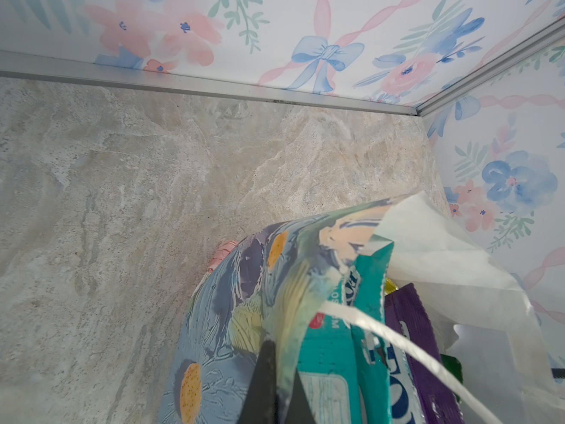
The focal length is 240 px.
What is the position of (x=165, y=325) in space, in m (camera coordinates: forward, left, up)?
(0.263, 0.133, -0.120)

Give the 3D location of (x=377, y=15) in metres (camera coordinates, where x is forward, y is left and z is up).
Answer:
(0.376, -0.147, 0.284)

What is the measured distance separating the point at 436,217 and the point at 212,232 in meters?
0.256

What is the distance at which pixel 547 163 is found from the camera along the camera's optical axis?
59.6cm

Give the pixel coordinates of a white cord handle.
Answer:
(385,330)

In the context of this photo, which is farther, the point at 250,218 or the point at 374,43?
the point at 374,43

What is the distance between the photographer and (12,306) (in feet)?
0.671

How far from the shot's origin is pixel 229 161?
1.149ft

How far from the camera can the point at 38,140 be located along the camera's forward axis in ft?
0.783

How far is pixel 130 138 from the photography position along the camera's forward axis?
0.286 metres

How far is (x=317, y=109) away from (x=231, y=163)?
0.765 feet

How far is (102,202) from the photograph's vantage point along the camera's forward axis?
0.841 feet

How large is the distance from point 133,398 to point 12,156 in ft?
0.830

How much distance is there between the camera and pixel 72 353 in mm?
218

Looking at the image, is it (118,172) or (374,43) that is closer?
(118,172)

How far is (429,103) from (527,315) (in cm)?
74.5

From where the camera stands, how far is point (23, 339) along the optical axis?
0.203m

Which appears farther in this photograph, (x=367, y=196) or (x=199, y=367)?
(x=367, y=196)
